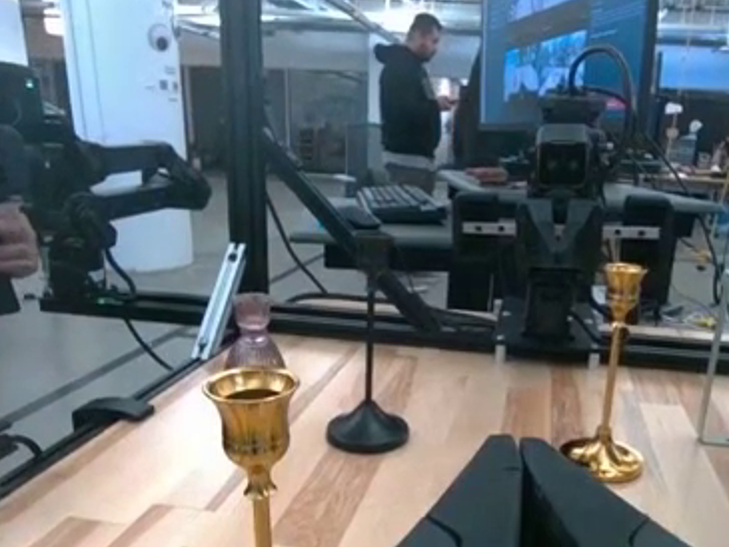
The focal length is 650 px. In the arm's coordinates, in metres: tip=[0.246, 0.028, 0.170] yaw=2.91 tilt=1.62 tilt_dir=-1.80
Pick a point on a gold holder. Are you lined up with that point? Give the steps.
Gold holder: pixel (250, 460)
Spot straight below the gripper: below the picture
Offset right in the picture ≈ -0.081 m
Offset up in the picture ≈ 0.109 m
Picture right, in the arm's axes = (cos(yaw), sin(yaw)) = (cos(2.91), sin(2.91)) = (-0.973, 0.230)
Picture up, in the arm's axes = (-sin(yaw), cos(yaw)) = (-0.230, -0.973)
Move = offset right * picture right + offset up * picture up = -0.081 * (-0.973, 0.230) + 0.109 * (-0.230, -0.973) = (0.054, -0.125) m
Target = tip + move = (0.246, 0.028) + (0.054, -0.125) = (0.300, -0.097) m
Distance to move = sqrt(0.054^2 + (-0.125)^2) = 0.136 m
Lined up (within 0.02 m)? 0.136 >= 0.02, so no
